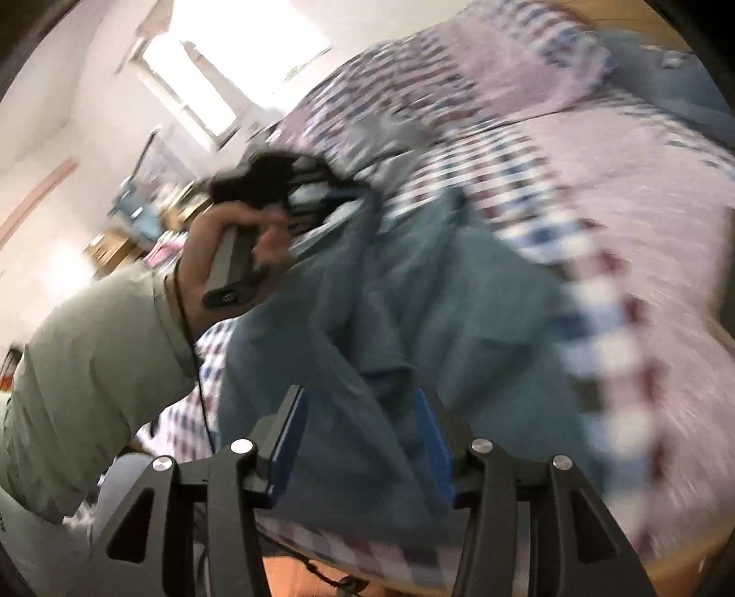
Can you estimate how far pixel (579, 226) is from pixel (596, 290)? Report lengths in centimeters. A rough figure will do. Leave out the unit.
7
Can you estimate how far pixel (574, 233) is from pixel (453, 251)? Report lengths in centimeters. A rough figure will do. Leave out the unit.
11
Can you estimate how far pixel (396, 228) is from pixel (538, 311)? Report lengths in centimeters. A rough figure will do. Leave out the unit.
23
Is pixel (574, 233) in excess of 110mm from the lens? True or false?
True.
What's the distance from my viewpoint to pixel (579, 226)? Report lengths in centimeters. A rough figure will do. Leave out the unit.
18
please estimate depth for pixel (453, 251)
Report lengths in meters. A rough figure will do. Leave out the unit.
0.23
